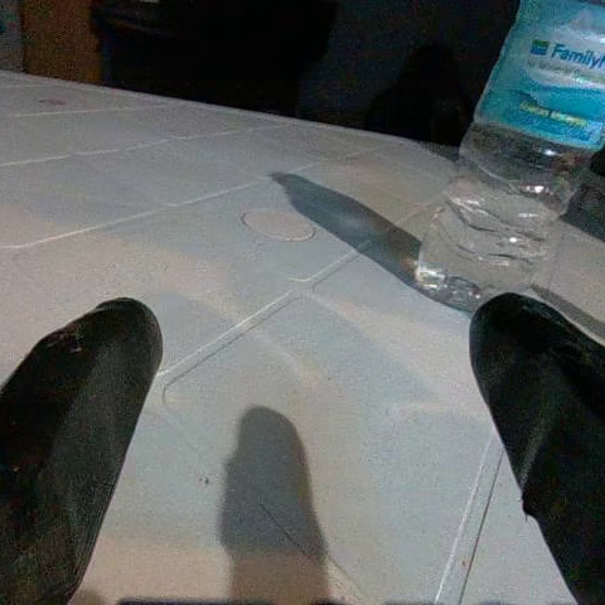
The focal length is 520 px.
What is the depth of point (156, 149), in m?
0.43
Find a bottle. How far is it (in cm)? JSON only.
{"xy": [575, 56], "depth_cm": 21.1}
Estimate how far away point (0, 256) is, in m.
0.24
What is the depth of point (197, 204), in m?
0.34
